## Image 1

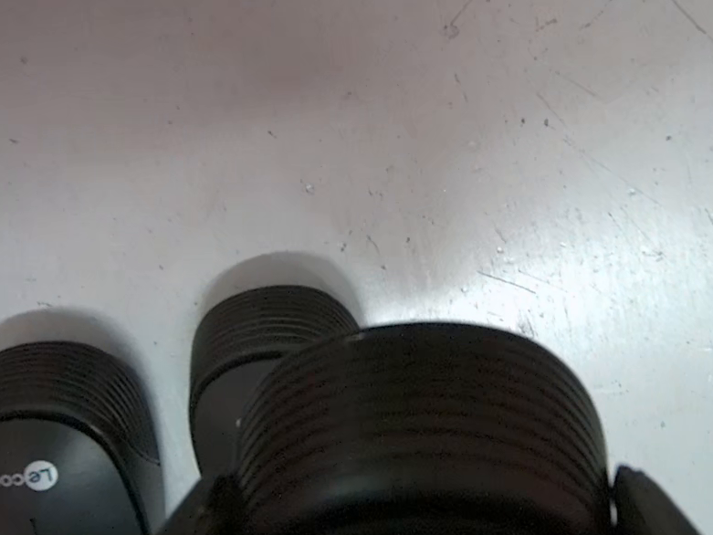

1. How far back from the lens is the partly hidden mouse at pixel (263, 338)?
7.8 in.
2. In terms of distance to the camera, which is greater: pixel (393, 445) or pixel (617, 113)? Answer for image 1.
Pixel (617, 113).
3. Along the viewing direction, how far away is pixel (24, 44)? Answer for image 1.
8.0 in.
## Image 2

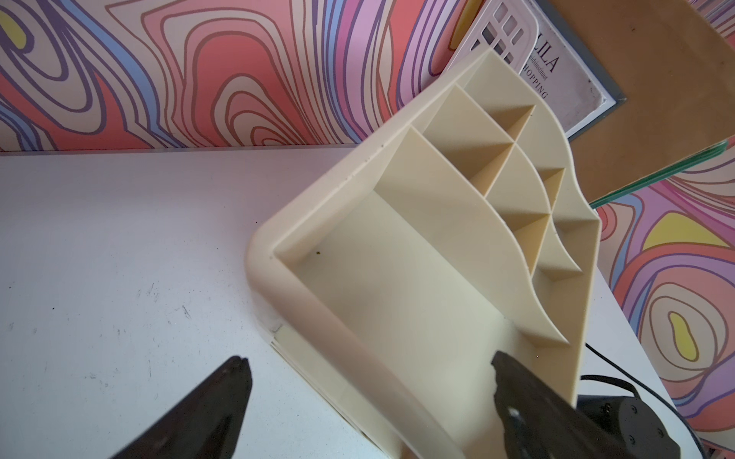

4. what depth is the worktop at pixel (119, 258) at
11.5 in.
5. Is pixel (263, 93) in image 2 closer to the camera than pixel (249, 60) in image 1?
Nope.
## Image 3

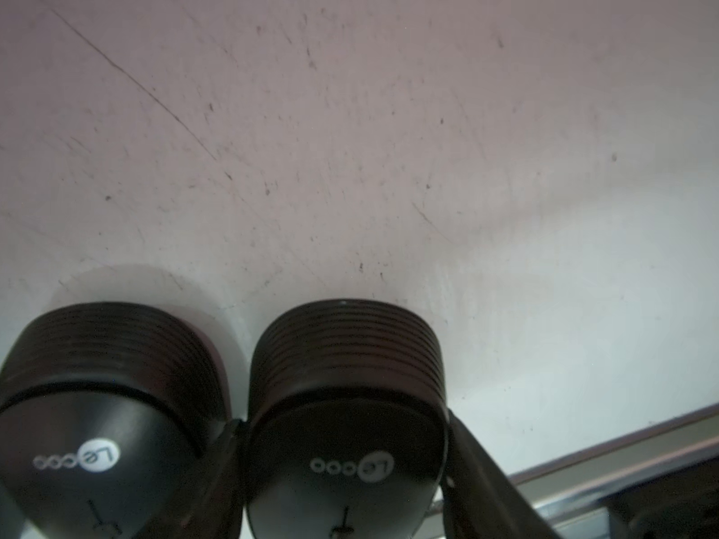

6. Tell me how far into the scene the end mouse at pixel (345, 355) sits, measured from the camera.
3.3 in.
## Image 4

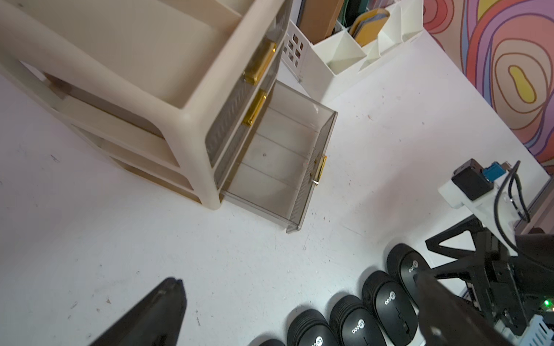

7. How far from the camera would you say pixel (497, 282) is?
9.6 in.
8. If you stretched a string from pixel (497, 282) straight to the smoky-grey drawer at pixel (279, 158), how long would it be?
12.2 in.
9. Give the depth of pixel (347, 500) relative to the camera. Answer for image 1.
3.4 in.
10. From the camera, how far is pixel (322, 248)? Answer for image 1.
8.5 in.
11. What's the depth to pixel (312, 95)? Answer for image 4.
18.3 in.
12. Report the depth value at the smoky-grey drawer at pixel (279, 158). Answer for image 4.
16.4 in.
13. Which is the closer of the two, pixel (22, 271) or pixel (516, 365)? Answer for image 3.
Pixel (22, 271).
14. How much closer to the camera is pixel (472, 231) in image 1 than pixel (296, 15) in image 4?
8.4 in.
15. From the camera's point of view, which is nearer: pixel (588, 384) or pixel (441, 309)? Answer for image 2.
Pixel (441, 309).
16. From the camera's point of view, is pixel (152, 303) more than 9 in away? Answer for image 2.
Yep.
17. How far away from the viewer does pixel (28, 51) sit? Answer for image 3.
3.0 in.
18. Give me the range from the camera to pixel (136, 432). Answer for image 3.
3.1 in.
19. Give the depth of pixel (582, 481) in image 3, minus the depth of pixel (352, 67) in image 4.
-9.8 in.
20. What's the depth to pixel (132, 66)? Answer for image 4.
6.7 in.
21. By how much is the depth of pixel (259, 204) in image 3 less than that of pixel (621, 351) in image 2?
16.7 in.
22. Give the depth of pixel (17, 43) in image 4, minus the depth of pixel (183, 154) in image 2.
-8.7 in.
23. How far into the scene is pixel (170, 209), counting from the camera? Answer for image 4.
14.6 in.
